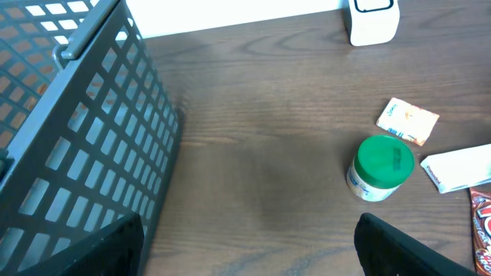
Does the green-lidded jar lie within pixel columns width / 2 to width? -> yes
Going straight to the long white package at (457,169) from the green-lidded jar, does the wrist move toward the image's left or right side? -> right
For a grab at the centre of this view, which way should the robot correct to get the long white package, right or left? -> right
